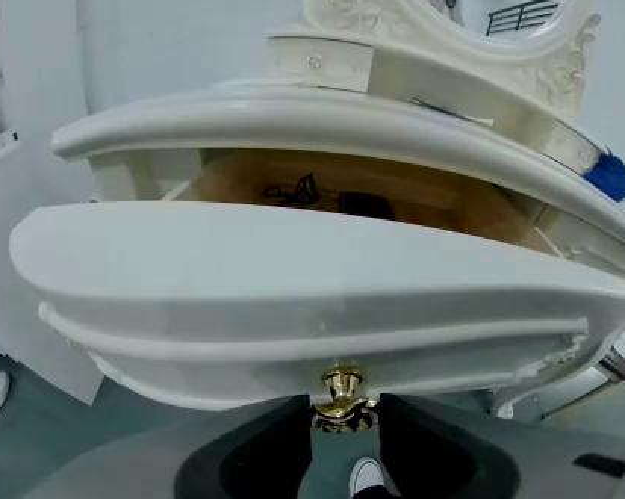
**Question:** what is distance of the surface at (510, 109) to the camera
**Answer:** The surface at (510, 109) sits about 34 cm away.

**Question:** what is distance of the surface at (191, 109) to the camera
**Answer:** The surface at (191, 109) sits about 13 cm away.

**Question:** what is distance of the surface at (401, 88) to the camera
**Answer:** The surface at (401, 88) sits about 40 cm away.

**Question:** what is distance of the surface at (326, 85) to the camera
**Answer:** The surface at (326, 85) sits about 35 cm away.

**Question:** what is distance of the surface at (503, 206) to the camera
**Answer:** The surface at (503, 206) sits about 20 cm away.

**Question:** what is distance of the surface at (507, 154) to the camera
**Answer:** The surface at (507, 154) sits about 12 cm away.

